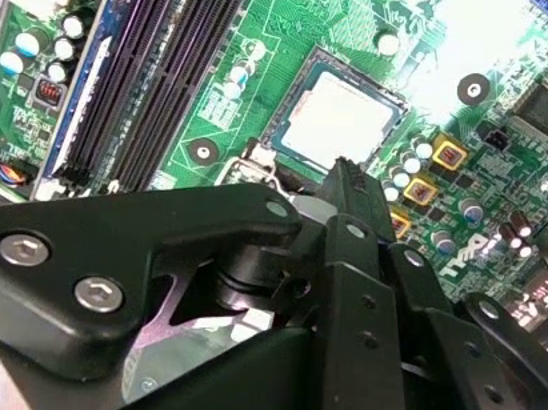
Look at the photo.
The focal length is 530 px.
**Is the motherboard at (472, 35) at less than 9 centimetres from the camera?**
No.

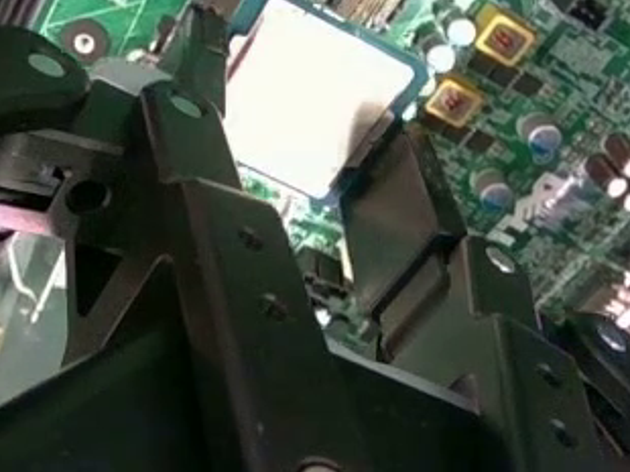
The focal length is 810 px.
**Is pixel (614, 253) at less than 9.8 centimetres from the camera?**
No.

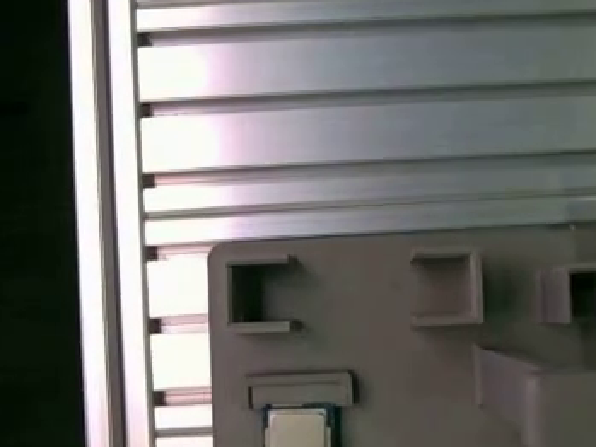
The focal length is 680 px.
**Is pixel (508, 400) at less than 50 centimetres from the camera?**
Yes.

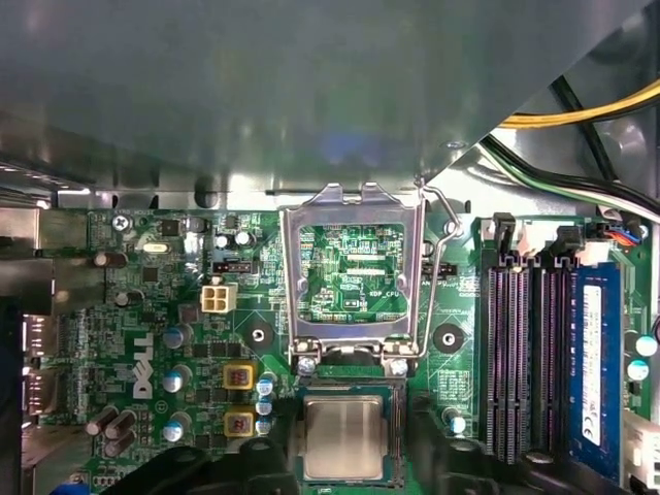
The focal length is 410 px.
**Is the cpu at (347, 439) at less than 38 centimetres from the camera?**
Yes.

